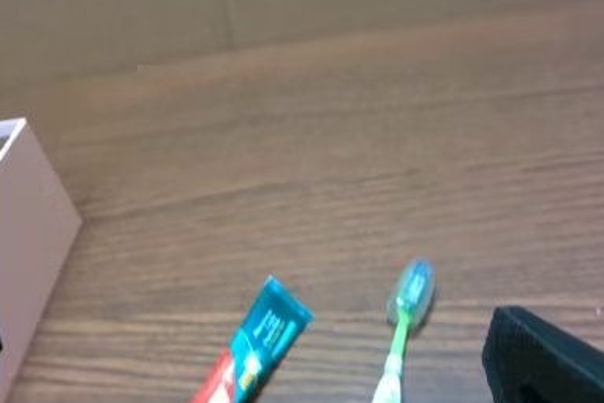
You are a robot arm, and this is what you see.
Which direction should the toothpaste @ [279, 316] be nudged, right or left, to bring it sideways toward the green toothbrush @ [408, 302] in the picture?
right
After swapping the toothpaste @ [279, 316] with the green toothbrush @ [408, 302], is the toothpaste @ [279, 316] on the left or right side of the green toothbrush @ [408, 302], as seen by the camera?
right
